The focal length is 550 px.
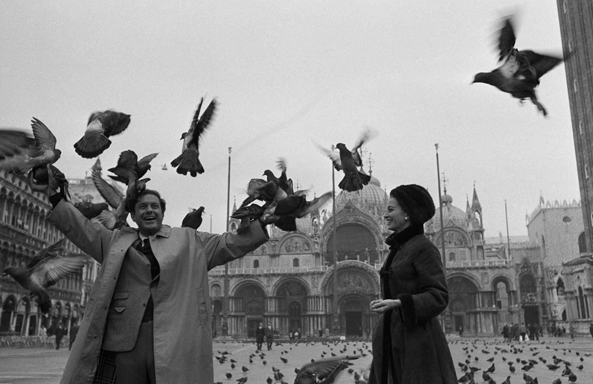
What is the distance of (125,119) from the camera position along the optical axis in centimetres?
572

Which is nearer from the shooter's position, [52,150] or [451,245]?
[52,150]

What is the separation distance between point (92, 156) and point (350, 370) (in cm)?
504

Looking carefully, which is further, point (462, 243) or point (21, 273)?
point (462, 243)

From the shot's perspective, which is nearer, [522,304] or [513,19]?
[513,19]

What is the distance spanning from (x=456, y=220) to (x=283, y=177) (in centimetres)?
5710

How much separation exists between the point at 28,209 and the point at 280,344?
59.3 ft

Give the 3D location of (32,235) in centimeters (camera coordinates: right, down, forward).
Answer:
(-1679, 277, 3479)

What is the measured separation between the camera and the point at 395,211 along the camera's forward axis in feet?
13.3

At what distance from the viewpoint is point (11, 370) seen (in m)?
14.0

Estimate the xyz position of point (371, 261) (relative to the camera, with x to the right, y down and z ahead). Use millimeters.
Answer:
(7535, 6982, 55414)

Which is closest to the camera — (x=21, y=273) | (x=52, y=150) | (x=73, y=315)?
(x=52, y=150)

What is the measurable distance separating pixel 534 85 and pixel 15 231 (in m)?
32.9

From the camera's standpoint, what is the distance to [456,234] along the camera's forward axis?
5683cm

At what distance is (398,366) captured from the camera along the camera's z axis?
371 cm

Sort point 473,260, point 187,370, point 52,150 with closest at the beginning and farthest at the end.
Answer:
point 187,370 → point 52,150 → point 473,260

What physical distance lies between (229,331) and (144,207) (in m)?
51.8

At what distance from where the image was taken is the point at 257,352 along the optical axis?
2121 cm

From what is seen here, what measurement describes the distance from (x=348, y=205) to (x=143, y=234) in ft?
172

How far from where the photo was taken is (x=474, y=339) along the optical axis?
133 ft

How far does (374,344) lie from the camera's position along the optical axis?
3.86m

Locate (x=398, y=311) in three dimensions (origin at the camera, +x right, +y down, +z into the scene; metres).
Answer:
(0.67, 0.79, 3.63)

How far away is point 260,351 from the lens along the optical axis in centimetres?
2380
